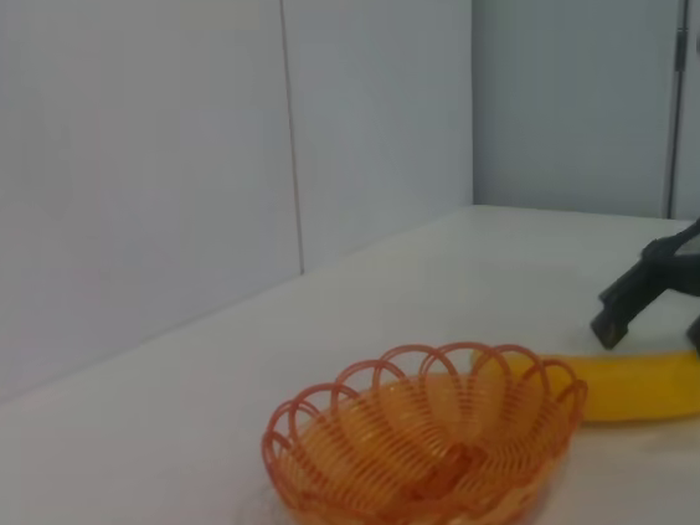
[INFO] estimated depth of the surface at [195, 212]: 60.0 cm
[INFO] the surface at [453, 461] distance to camera: 38.4 cm
[INFO] depth at the surface at [257, 155]: 64.7 cm
[INFO] the surface at [485, 474] z-depth: 36.8 cm
